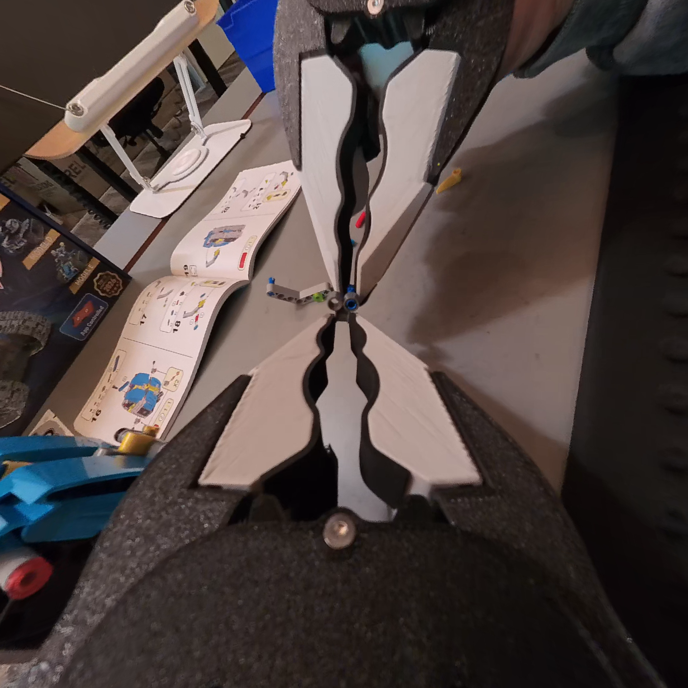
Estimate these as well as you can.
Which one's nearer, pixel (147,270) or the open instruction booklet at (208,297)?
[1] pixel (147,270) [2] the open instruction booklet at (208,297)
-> [2]
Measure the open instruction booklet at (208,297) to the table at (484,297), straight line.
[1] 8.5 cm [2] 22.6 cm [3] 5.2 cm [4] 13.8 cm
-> [2]
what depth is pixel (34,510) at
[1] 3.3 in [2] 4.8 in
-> [1]
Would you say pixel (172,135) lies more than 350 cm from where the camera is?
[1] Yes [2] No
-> [2]
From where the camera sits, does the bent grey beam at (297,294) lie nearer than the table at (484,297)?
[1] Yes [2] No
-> [2]
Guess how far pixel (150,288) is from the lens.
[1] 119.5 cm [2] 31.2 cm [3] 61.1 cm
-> [2]
